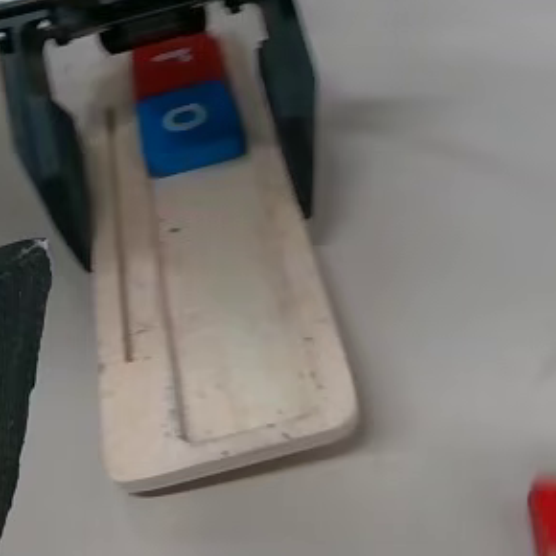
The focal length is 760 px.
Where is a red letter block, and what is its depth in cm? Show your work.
Location: (165, 69)
Edge pixels: (134, 74), (220, 53)
Apparent size = sqrt((220 - 134)^2 + (74 - 53)^2) = 89 px
Real size: about 3.0 cm
Depth = focal length * real size / apparent size = 760 * 3.0 / 89 = 25.6 cm
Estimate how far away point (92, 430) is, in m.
0.19
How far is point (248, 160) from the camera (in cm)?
24.1
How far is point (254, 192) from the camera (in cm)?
23.1
